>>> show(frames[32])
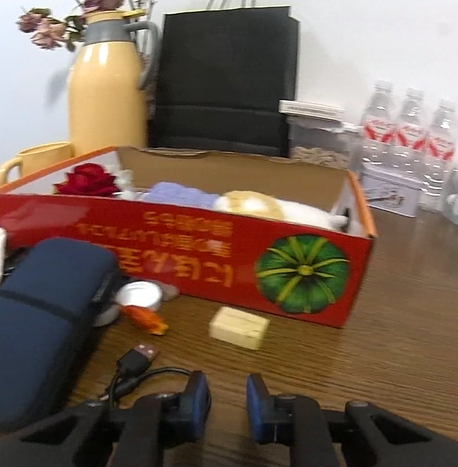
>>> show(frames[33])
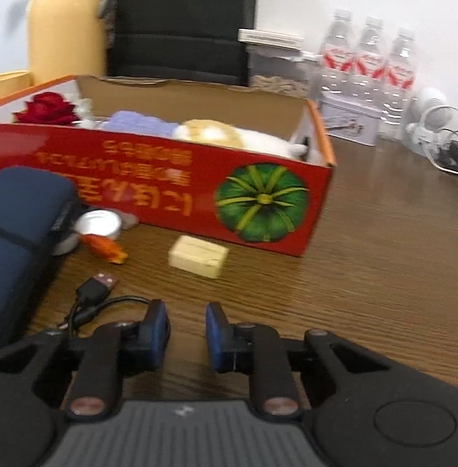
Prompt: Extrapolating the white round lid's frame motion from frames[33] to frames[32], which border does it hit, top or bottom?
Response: Bottom.

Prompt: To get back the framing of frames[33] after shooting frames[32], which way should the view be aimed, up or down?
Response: Down.

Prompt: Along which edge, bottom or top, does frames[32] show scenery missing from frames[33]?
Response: Top.

